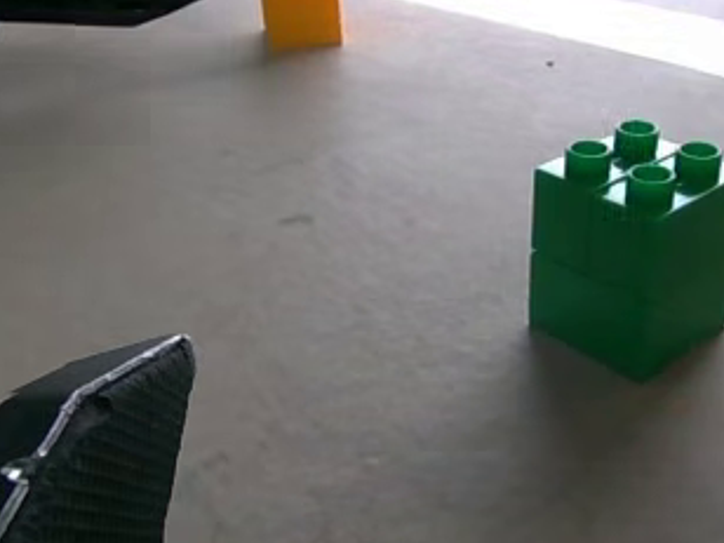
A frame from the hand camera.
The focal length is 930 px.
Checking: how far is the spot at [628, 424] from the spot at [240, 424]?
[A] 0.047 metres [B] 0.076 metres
[B]
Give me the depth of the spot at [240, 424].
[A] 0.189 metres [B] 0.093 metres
[A]
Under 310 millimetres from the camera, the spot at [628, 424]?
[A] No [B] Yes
[B]
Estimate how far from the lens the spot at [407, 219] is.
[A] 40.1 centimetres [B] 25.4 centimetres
[B]
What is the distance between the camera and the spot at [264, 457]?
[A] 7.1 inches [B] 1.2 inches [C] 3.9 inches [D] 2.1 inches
[A]
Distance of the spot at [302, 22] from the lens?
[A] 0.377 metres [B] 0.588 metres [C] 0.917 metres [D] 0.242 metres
[A]
